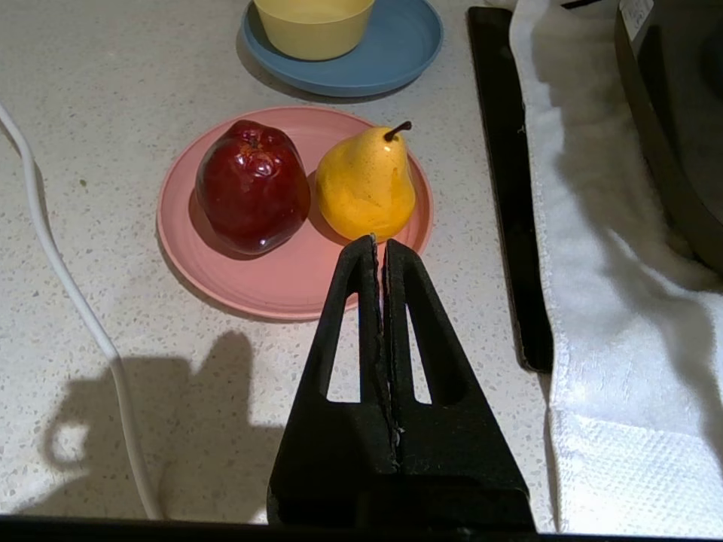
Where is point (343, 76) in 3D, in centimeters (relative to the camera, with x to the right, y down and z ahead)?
(-1.8, -18.5, 46.8)

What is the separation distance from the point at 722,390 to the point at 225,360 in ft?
1.035

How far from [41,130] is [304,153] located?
22.0 cm

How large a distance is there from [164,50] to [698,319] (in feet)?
1.653

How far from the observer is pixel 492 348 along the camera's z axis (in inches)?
13.23

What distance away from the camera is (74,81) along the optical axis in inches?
16.74

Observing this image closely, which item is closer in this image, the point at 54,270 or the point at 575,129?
the point at 54,270

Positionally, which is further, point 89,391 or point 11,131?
point 11,131

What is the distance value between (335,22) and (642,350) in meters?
0.364

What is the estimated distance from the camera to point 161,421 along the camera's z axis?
0.912 feet

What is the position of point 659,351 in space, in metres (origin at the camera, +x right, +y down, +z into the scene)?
(0.194, 0.053, 0.333)

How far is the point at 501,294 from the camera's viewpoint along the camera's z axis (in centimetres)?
36.1

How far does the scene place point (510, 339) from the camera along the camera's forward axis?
34.1cm

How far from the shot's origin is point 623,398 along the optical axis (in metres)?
0.316

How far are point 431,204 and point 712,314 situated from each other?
20.3 cm

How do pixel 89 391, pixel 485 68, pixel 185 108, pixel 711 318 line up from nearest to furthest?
pixel 89 391, pixel 711 318, pixel 185 108, pixel 485 68

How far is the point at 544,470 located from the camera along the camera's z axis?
0.295 m

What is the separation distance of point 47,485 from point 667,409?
367 mm

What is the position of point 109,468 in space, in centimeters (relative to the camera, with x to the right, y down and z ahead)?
(-14.0, 11.0, 26.0)

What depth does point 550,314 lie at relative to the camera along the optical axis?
34.5 cm

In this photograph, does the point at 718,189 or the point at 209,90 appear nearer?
the point at 718,189

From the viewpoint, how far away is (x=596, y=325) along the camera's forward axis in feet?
1.125

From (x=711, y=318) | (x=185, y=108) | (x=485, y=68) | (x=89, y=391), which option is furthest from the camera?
(x=485, y=68)
